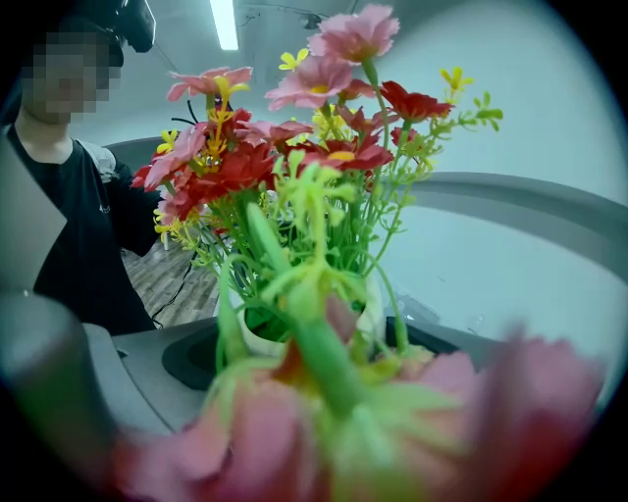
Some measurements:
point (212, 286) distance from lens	1.699 metres
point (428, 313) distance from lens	0.612 metres
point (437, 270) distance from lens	0.649 metres
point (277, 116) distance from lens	2.087 metres
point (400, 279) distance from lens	0.879 metres
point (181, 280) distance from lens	1.644 metres
